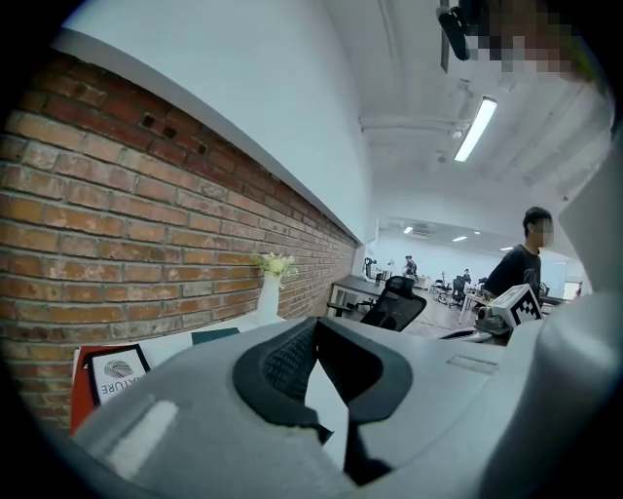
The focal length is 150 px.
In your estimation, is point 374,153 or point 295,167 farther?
point 374,153

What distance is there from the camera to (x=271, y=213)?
715 mm

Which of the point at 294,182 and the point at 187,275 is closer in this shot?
the point at 187,275

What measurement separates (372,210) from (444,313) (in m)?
3.554

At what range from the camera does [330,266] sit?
1.706 meters

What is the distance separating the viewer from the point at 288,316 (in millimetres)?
1021

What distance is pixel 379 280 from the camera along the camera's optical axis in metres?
2.161

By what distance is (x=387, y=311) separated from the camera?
1175 mm

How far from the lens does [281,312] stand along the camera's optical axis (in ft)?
3.056

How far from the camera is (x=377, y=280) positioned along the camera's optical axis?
7.120 ft

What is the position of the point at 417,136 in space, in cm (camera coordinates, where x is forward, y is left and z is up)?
(163.7, -157.5, 166.2)

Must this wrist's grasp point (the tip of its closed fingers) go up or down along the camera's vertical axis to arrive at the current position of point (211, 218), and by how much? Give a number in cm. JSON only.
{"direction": "up", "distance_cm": 15.0}

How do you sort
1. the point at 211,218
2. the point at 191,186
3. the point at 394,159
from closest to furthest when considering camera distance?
the point at 191,186 < the point at 211,218 < the point at 394,159

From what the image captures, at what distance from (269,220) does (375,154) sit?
2753 millimetres

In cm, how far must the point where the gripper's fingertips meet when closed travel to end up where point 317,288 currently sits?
139.1

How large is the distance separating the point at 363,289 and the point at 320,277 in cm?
66.0

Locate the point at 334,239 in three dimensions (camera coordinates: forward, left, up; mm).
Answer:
(1669, -245, 84)

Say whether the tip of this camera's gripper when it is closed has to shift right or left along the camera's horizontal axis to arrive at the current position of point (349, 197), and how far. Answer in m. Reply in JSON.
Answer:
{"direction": "right", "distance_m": 0.373}

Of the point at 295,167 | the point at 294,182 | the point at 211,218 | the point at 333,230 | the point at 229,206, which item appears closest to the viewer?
the point at 211,218

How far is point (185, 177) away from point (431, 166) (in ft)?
11.328

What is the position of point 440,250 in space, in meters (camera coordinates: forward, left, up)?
(3.971, -4.214, -0.147)

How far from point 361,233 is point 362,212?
39.2 cm

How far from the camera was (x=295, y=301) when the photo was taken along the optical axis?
42.43 inches

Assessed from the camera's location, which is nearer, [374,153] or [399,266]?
[374,153]

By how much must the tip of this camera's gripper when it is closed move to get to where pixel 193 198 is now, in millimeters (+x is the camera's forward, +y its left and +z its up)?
(269, 388, 207)

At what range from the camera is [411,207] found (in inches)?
100.92

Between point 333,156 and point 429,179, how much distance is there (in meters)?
2.762
